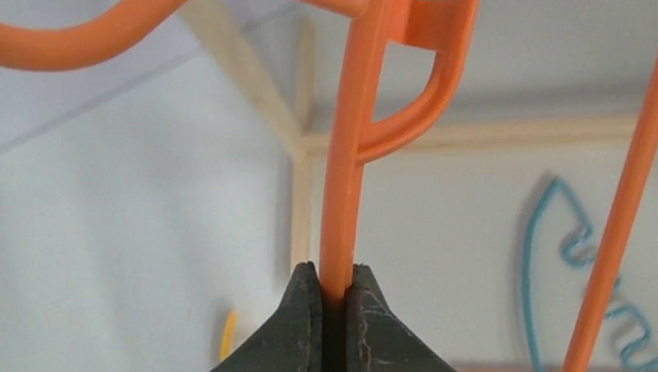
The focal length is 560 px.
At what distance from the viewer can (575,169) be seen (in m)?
0.50

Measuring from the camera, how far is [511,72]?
1.744ft

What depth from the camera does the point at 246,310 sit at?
524mm

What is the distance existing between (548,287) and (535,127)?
14.3cm

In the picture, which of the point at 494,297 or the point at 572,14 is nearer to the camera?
the point at 494,297

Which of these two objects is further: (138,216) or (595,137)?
(138,216)

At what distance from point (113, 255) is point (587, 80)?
19.40 inches

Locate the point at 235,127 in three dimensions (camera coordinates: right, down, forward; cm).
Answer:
(-9.5, -6.0, 57.2)

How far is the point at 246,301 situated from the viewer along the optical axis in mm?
526

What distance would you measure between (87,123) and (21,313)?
0.21 metres

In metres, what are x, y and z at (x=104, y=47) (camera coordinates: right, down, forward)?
(-0.036, -0.022, 0.091)

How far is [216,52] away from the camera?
33.2 centimetres

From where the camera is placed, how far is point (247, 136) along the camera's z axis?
22.33 inches

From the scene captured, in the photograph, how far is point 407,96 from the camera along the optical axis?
0.55 meters

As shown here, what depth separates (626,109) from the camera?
50.3cm

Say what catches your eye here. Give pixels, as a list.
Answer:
- orange hanger [354, 155]

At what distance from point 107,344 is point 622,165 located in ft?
1.68
